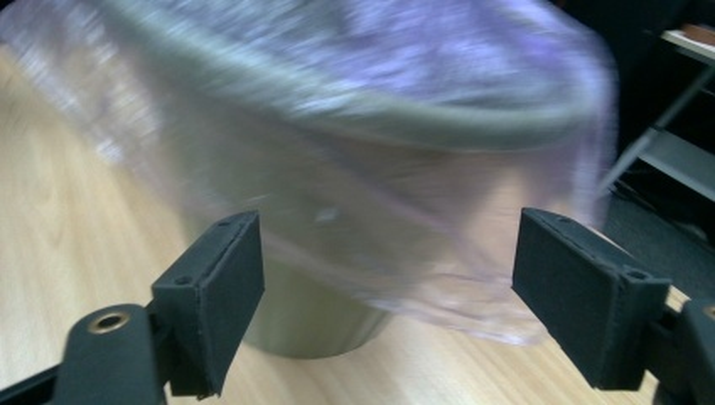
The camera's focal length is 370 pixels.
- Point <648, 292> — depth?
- 6.3 cm
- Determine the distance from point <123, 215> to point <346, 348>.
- 20.2 cm
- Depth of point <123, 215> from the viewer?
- 28.7 cm
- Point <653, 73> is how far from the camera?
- 140.2 cm
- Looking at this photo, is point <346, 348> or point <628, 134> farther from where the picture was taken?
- Point <628, 134>
